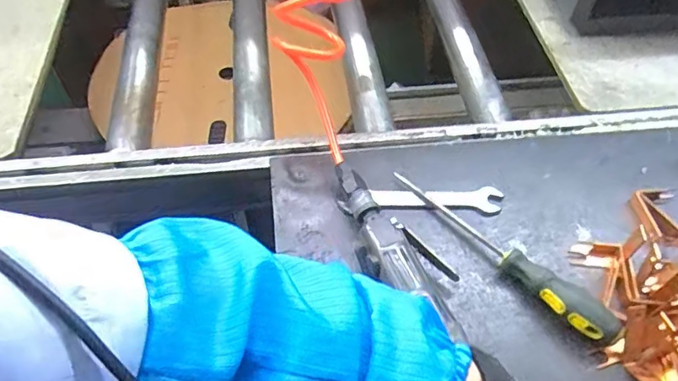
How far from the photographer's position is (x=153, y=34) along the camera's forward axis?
0.718 meters

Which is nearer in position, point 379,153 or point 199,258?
point 199,258

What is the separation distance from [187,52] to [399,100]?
0.404 m

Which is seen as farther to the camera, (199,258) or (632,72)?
(632,72)

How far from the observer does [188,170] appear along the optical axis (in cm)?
54.9

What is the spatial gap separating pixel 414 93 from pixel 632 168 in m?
0.513

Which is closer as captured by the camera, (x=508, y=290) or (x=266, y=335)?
(x=266, y=335)

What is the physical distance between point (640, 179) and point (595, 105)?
4.87 inches

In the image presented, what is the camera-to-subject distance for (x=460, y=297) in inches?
17.92

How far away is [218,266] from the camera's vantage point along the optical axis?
252 mm

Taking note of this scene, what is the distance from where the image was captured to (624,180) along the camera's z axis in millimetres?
534

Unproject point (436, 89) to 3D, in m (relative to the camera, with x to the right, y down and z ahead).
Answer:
(0.191, -0.198, 1.004)

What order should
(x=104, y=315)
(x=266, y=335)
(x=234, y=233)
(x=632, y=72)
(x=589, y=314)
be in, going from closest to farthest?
(x=104, y=315) < (x=266, y=335) < (x=234, y=233) < (x=589, y=314) < (x=632, y=72)

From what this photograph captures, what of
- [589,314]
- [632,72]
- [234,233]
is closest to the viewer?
[234,233]

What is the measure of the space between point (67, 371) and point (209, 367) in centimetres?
5.4

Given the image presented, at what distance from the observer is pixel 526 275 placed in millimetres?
444

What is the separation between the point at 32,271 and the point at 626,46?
739 mm

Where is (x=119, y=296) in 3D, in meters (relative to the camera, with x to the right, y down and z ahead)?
(-0.090, 0.043, 0.209)

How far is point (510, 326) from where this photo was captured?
1.456ft

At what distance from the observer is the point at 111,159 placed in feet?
1.844

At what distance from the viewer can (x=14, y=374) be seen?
173mm

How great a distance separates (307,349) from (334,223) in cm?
28.1

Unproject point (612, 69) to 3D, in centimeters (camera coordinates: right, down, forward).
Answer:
(34.8, -15.4, 65.0)
